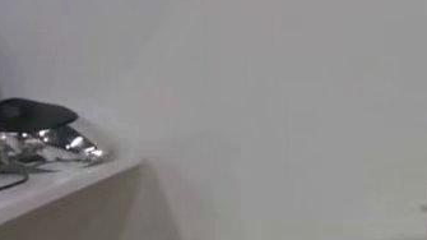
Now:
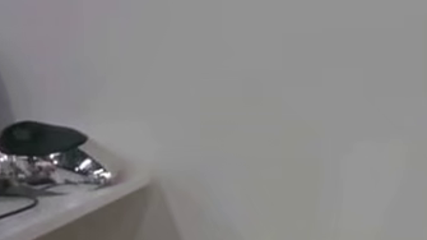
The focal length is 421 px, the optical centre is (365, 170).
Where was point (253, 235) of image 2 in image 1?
[245, 214]
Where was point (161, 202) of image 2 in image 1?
[153, 181]
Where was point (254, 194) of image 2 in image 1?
[246, 173]
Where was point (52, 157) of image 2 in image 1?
[42, 134]
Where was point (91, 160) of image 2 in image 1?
[82, 137]
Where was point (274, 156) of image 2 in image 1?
[266, 135]
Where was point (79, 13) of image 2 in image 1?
out of view
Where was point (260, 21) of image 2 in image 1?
out of view
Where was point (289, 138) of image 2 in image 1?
[282, 117]
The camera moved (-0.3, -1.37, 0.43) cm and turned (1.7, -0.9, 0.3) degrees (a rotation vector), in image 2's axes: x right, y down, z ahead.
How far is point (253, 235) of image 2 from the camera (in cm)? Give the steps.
Match in image 1: (245, 214)
Lens distortion: small
With the camera's turn undone = (245, 214) rotated by (-1.7, 0.9, -0.3) degrees = (252, 227)
Shift in y = 227 - 235 = -8 px, too small to triangulate
Depth ~ 75.2 cm
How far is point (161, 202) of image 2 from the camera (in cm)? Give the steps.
Match in image 1: (153, 181)
Lens distortion: small
With the camera's turn undone = (153, 181) rotated by (-1.7, 0.9, -0.3) degrees = (161, 194)
Shift in y = 194 - 202 = -8 px, too small to triangulate
Depth ~ 74.0 cm
